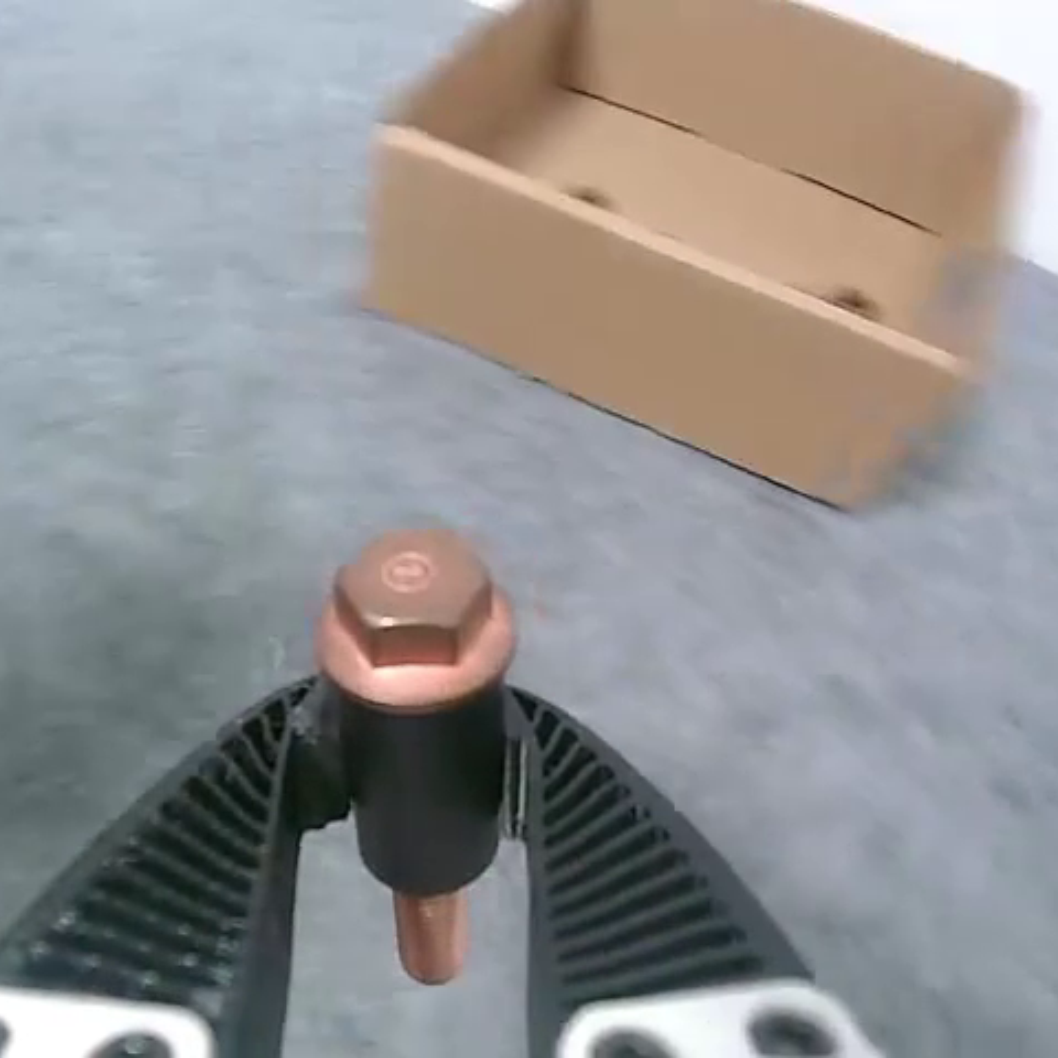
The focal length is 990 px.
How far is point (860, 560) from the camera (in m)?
0.322
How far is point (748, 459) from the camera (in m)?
0.330
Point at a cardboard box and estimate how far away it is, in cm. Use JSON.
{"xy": [715, 214], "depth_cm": 42.2}
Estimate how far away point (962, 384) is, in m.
0.278
